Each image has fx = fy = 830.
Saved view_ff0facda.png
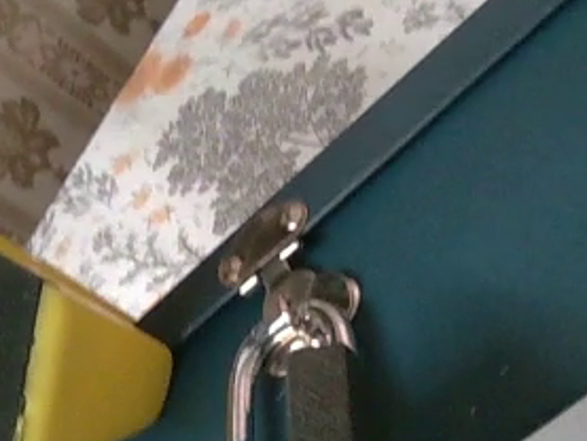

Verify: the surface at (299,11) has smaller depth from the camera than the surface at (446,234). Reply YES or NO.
NO
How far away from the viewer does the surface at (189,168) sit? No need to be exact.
461 millimetres
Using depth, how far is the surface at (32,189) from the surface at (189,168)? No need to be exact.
217 millimetres
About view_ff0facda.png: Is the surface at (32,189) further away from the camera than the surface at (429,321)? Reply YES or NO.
YES
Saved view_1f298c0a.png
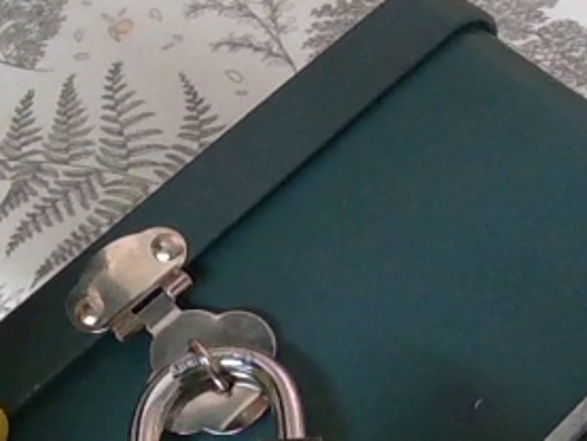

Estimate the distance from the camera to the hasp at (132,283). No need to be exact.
135 millimetres
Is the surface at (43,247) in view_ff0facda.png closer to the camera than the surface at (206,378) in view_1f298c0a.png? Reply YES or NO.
NO
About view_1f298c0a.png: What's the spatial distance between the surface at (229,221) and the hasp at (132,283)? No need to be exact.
19 millimetres
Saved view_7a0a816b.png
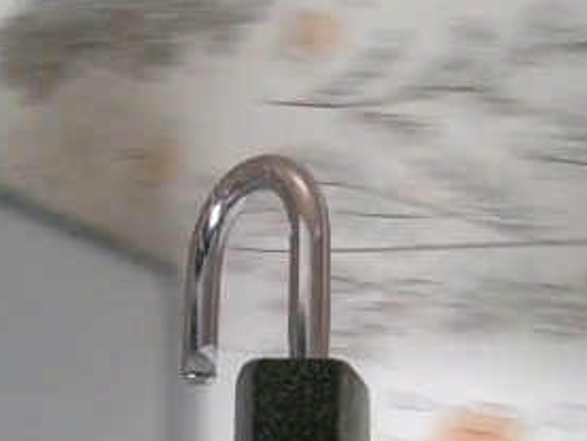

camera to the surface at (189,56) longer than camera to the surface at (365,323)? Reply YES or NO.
YES
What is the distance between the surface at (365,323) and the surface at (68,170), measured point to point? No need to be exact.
124 millimetres
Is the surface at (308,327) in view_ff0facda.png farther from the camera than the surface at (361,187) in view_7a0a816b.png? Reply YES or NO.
NO
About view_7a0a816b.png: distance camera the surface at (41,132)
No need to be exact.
298 millimetres
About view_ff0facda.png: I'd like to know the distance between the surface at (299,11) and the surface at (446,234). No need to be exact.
352 millimetres
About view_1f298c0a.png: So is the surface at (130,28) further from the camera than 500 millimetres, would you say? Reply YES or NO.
NO
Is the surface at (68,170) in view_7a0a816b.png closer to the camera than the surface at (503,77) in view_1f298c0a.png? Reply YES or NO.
NO
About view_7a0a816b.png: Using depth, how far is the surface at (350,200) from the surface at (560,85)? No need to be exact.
63 millimetres
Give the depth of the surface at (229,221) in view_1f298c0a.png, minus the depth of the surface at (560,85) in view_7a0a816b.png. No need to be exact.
-81 millimetres
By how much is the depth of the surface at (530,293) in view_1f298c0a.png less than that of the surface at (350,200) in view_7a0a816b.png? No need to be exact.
106 millimetres
